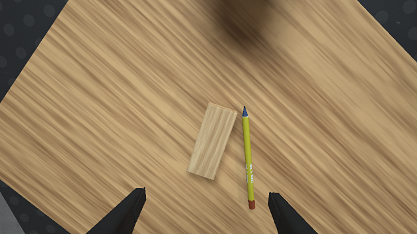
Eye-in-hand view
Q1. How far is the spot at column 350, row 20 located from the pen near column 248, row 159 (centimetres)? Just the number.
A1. 17.8

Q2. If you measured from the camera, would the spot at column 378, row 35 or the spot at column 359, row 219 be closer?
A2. spot at column 378, row 35

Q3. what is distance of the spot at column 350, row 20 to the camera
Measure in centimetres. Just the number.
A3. 21.3

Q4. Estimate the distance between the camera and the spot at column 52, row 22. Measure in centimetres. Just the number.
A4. 23.2

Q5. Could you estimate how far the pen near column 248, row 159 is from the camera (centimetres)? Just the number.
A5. 23.9

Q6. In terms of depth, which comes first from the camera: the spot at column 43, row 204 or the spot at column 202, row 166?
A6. spot at column 202, row 166

